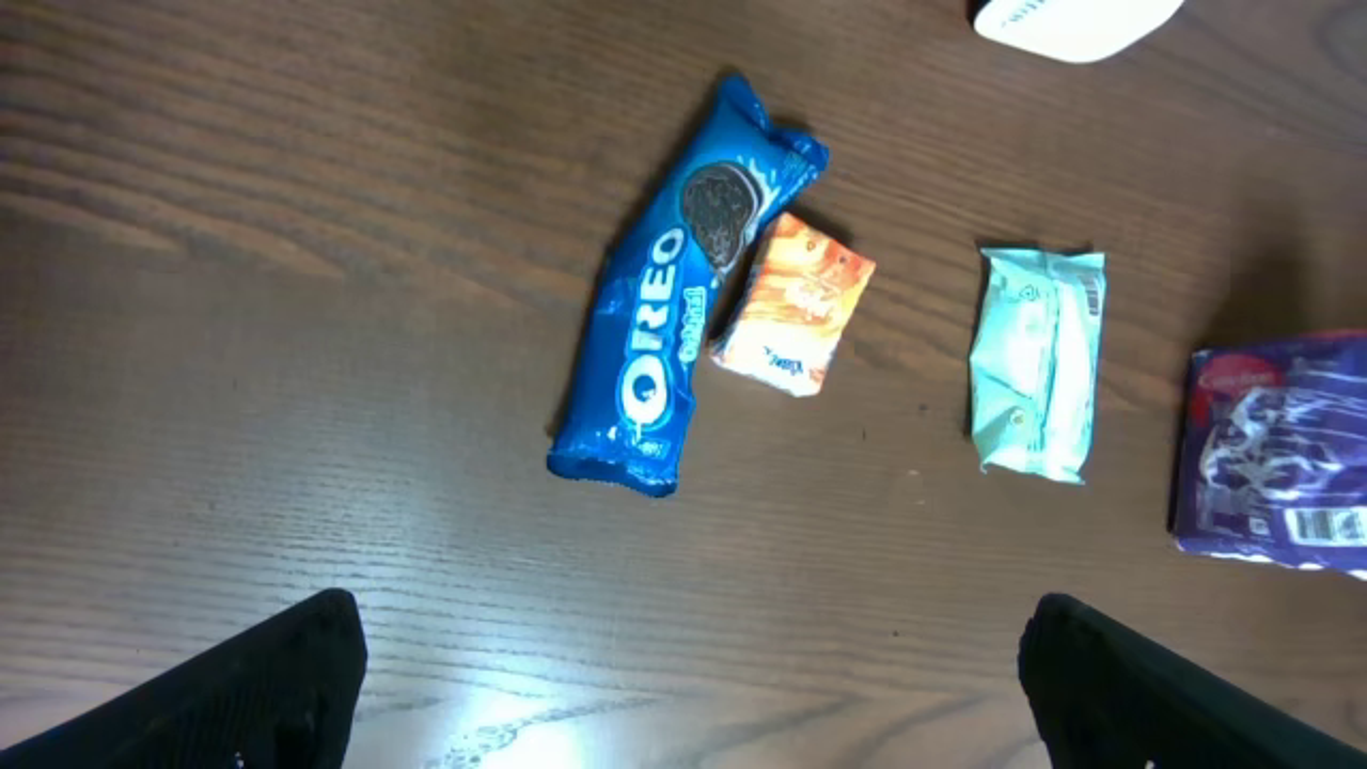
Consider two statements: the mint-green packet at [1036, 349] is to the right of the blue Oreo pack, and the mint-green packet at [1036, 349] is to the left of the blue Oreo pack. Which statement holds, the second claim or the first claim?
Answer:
The first claim
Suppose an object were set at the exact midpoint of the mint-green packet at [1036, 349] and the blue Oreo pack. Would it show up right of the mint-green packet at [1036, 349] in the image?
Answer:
No
